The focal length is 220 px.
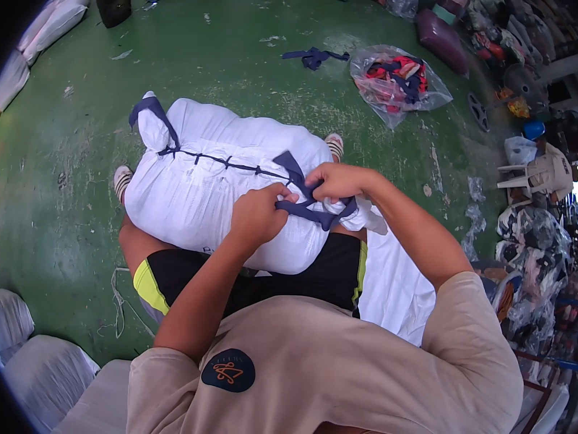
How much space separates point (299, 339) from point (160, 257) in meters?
0.344

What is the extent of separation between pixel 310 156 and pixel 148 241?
0.397m

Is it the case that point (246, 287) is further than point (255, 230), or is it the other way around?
point (246, 287)

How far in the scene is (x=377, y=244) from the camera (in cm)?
105.7

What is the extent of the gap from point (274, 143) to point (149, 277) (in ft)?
1.238

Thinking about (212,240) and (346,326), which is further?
(212,240)

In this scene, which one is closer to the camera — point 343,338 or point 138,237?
point 343,338

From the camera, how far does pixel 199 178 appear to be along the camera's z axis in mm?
380

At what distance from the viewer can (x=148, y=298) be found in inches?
14.87

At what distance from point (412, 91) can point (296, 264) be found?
1388 millimetres

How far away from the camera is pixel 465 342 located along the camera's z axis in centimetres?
16.5

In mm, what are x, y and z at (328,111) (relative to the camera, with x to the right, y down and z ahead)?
(208, -586, 1123)

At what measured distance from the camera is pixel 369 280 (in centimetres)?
102.7

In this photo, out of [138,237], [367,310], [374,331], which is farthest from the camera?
[367,310]

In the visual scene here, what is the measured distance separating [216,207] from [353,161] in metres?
0.926

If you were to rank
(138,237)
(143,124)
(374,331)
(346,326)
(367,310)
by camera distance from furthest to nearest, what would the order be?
(367,310) → (138,237) → (143,124) → (346,326) → (374,331)

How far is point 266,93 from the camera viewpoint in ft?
3.439

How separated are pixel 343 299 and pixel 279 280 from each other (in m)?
0.145

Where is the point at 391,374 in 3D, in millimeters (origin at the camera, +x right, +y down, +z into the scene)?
(105, 168, 173)

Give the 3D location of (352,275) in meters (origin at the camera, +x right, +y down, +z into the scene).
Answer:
(0.143, 0.133, 0.477)

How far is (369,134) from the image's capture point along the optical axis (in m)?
1.175

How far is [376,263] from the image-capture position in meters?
1.039

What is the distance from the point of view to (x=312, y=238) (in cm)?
43.4
